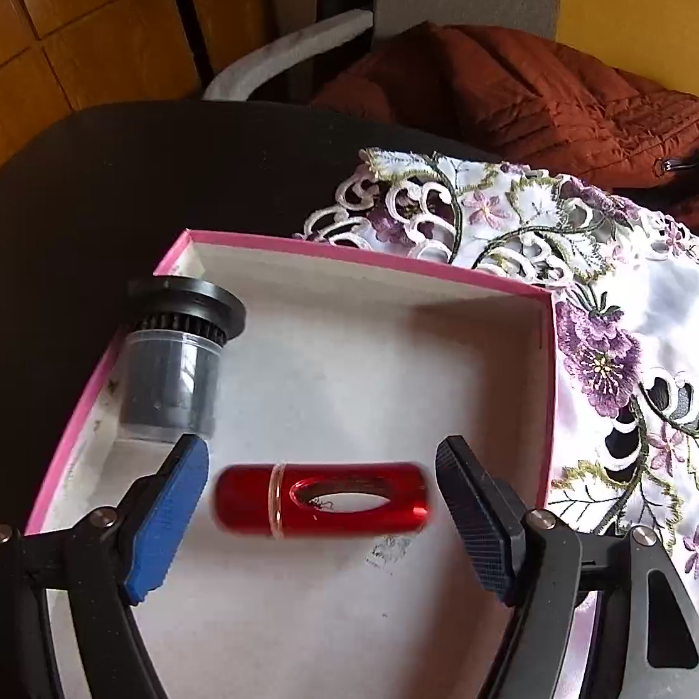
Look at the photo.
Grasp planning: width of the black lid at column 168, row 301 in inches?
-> 0.8in
